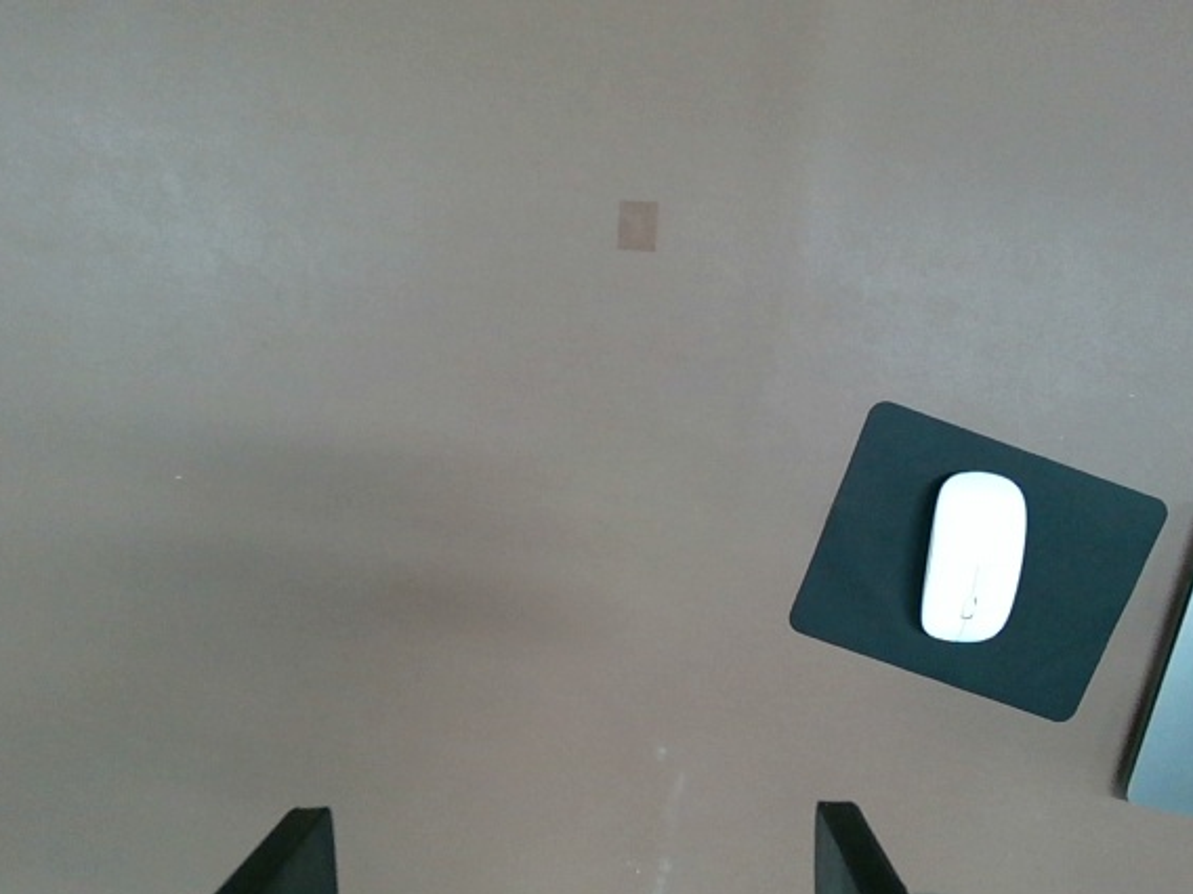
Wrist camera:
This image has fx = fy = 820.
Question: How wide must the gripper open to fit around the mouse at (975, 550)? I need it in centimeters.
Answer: 5.7 centimeters.

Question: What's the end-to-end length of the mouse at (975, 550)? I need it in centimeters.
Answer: 10.9 centimeters.

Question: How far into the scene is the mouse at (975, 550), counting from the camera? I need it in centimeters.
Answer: 50.7 centimeters.

